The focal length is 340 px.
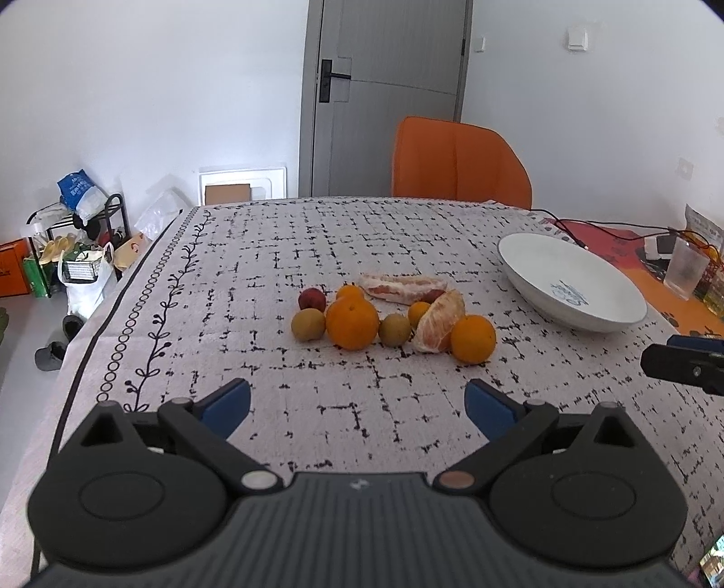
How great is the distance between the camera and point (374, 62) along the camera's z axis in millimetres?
1388

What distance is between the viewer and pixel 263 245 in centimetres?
39.2

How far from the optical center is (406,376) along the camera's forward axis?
0.785 ft

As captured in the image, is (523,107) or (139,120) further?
(139,120)

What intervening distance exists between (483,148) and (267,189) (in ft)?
3.770

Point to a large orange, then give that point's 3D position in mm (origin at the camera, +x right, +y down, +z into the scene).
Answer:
(352,323), at (-5, 16, 244)

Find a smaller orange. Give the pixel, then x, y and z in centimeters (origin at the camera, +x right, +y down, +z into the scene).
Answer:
(473, 339), at (8.5, 2.8, 23.9)

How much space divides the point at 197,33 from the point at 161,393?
1.757m

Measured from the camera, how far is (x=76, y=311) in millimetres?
1222

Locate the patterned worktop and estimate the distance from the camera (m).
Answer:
(407, 407), 0.214 m

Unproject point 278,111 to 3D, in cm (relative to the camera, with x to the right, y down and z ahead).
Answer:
(-39.8, -94.5, 145.1)

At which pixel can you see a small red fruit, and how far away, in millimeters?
[312, 299], 281 millimeters

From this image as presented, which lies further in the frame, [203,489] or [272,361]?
[272,361]

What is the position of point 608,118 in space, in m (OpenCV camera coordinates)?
(0.823, -0.604, 0.754)

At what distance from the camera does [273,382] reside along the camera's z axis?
22.2 cm

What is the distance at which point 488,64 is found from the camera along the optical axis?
129.5 cm

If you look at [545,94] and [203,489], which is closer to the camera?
[203,489]

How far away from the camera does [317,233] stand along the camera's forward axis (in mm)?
433

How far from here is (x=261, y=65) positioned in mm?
1290

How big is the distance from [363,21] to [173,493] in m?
1.869

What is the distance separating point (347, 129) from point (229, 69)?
693 millimetres
